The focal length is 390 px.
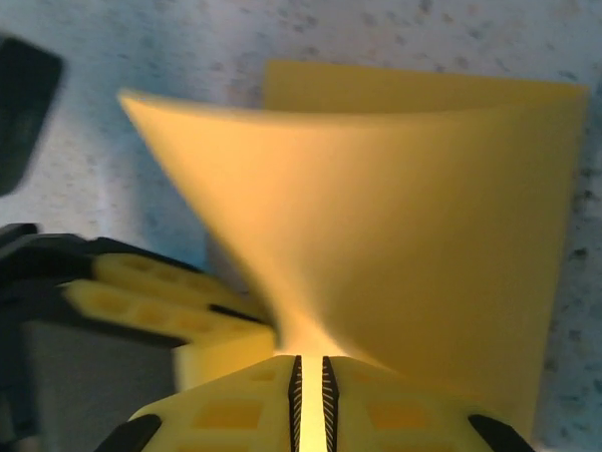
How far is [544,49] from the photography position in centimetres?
6.8

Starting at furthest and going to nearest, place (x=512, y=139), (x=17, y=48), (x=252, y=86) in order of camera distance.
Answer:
(x=252, y=86) > (x=17, y=48) > (x=512, y=139)

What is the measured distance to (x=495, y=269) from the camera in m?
0.076

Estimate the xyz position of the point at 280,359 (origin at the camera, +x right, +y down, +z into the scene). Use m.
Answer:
(-0.004, 0.029, 0.085)

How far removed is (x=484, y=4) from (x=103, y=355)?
0.364 ft

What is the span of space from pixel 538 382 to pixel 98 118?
205mm

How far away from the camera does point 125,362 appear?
0.306 feet

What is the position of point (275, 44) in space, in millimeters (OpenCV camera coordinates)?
(-7, -51, 109)

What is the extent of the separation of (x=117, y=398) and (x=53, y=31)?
0.663ft

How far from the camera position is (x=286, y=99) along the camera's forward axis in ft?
0.360

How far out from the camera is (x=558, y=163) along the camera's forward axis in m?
0.069

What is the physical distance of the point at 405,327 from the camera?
8.9 centimetres

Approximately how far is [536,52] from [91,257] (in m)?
0.130

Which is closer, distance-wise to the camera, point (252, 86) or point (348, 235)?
point (348, 235)

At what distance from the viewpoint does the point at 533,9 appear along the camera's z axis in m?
0.068

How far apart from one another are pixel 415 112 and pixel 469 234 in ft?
0.097

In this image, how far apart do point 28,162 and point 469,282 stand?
0.128 meters

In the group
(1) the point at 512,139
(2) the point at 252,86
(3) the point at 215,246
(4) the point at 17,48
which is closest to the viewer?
(1) the point at 512,139

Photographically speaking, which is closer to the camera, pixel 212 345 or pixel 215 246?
pixel 212 345

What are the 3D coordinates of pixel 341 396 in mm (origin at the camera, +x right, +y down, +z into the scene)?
(7, 30, 68)

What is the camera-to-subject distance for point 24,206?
0.312 meters

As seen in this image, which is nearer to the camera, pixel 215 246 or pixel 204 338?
pixel 204 338

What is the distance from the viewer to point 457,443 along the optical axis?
0.055m
